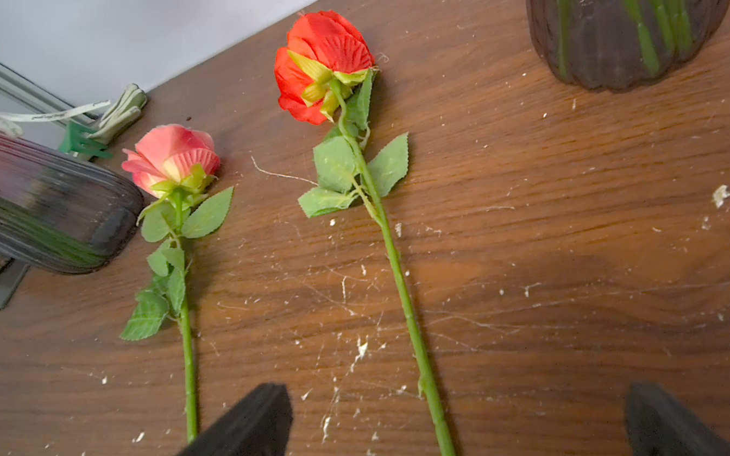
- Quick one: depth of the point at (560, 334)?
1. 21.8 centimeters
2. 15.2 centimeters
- 2
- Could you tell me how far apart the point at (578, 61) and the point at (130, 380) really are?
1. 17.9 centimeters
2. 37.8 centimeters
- 2
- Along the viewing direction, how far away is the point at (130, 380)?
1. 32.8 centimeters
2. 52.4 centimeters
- 1
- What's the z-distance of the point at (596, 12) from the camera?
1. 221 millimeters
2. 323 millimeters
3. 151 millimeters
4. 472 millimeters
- 3
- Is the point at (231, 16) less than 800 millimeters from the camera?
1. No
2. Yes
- 2
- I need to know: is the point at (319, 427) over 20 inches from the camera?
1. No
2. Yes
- 1
